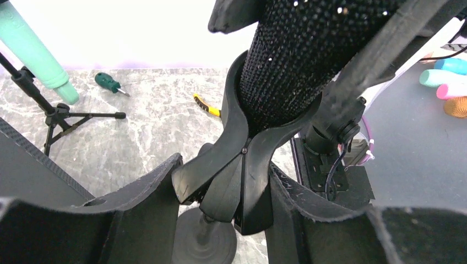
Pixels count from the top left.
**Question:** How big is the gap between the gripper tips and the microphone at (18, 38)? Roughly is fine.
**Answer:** 29 cm

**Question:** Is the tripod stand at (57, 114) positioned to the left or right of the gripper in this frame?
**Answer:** left

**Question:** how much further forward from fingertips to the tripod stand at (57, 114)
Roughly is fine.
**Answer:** 23 cm

